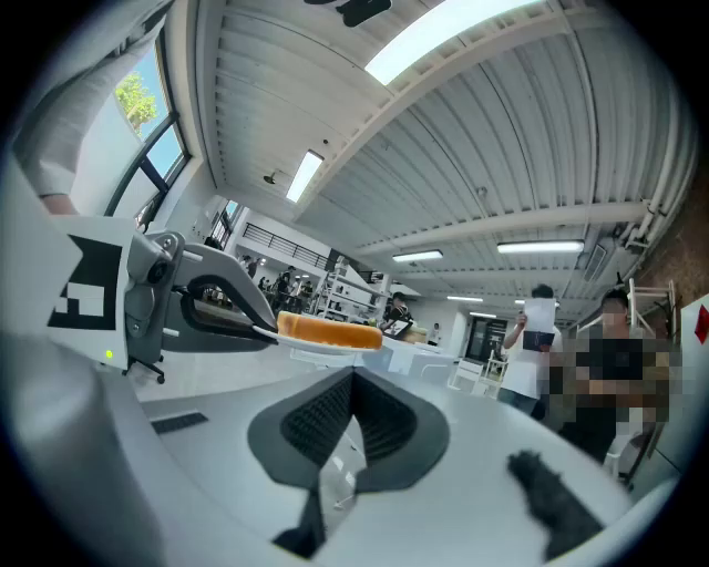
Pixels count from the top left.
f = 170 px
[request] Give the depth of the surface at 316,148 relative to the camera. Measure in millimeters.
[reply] Around 1748 millimeters.
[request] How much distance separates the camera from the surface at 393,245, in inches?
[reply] I'd say 135.9 inches.
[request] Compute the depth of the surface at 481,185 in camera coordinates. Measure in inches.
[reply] I'd estimate 59.8 inches.
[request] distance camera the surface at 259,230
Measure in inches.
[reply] The camera is 202.0 inches from the surface at 259,230.
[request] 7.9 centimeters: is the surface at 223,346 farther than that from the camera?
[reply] yes
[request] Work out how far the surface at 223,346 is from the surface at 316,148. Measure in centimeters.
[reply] Roughly 243.1 centimeters in a straight line.
